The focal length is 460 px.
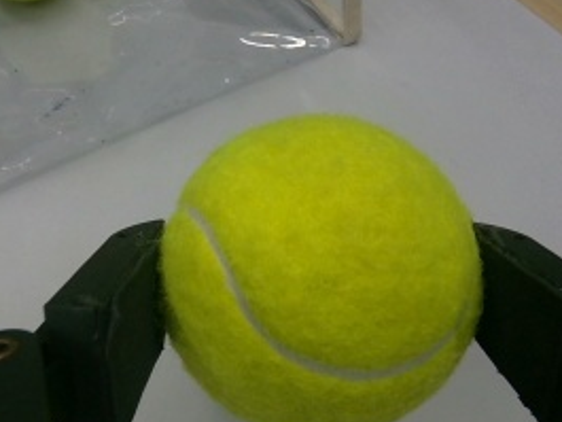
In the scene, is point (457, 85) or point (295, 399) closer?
point (295, 399)

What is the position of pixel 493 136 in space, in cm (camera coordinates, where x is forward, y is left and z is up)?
(23.5, -10.7, 3.7)

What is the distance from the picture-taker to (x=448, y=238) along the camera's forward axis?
78 mm

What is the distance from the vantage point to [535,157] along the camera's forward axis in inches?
9.02

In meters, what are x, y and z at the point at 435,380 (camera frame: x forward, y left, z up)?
(0.079, -0.027, -0.029)

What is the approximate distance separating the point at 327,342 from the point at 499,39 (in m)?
0.264

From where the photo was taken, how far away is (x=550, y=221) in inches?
8.30

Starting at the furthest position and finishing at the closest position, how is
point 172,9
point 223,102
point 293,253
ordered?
point 172,9 > point 223,102 > point 293,253

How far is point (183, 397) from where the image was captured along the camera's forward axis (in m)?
0.166

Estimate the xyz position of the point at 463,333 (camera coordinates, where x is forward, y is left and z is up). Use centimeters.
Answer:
(8.1, -3.2, -2.2)

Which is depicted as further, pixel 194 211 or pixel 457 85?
pixel 457 85

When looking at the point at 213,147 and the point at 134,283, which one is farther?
the point at 213,147

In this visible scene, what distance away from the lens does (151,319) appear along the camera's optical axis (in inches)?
3.31

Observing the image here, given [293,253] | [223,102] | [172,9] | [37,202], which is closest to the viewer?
[293,253]

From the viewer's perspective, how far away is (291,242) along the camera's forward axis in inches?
2.81

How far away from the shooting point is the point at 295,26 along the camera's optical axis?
0.882 ft

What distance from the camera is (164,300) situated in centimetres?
8.6

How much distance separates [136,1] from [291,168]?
0.245m

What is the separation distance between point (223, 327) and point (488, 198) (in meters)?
0.179

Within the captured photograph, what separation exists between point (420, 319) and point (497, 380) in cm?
12.8

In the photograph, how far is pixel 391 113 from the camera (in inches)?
9.41

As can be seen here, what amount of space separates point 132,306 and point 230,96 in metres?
0.182

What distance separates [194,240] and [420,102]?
19.8 cm
